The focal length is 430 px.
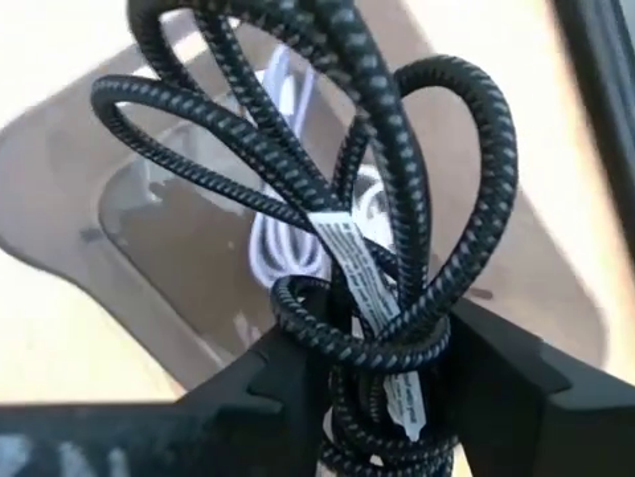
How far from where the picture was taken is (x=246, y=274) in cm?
20.1

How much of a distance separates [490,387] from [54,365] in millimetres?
179

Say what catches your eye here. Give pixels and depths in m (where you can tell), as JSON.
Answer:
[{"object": "braided black cable", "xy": [410, 199]}, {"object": "white cable", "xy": [273, 239]}, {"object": "bin", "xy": [39, 199], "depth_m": 0.180}]

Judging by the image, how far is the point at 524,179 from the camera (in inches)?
9.73

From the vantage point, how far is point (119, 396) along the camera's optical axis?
18.9 cm

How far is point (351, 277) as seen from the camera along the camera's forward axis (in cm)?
8.5

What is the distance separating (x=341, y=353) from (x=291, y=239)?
125 mm

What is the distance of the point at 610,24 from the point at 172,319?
30.5 centimetres

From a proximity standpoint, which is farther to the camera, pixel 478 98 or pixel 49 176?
pixel 49 176

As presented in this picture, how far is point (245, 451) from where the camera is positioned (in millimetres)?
42

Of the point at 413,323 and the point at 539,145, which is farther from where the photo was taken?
the point at 539,145

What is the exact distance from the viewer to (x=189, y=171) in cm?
13.0

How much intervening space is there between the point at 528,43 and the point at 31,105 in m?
0.258

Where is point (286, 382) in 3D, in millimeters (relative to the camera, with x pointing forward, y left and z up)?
(62, 4, -21)

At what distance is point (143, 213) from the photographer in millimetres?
189

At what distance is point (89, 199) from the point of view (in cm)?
18.4

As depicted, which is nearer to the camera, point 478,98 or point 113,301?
point 478,98

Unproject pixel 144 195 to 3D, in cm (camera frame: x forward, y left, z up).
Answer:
(18.9, 7.4, 1.8)
